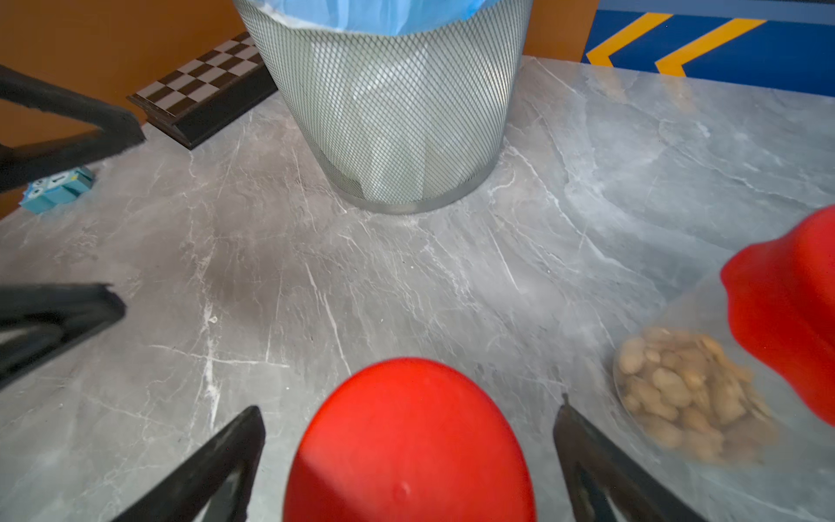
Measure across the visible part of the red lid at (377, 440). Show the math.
True span: about 6.1 cm
Edges: (302, 440), (516, 440)
Span in the image = 516 - 302 = 214 px
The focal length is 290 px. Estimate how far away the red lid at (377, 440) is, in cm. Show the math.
Depth = focal length * true span / span in the image = 290 * 6.1 / 214 = 8.3 cm
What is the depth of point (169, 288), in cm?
29.0
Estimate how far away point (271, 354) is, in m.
0.239
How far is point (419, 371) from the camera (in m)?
0.091
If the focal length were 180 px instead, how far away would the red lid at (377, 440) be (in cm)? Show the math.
Depth = focal length * true span / span in the image = 180 * 6.1 / 214 = 5.1 cm
